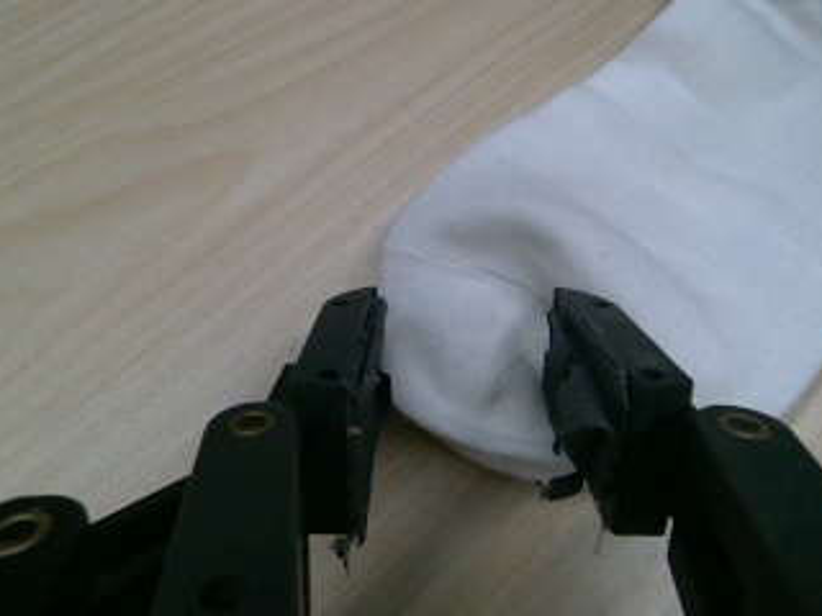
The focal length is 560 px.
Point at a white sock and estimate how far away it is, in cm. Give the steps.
Location: (720, 188)
Edges: (567, 92), (792, 405)
Size in pixels = √((792 - 567)² + (405 - 92)²) = 385 px
True size ≈ 8.3 cm
Distance from the camera = focal length × true size / size in pixels = 560 × 8.3 / 385 = 12.1 cm
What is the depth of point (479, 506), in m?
0.104
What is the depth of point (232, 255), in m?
0.126
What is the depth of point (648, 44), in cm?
14.4
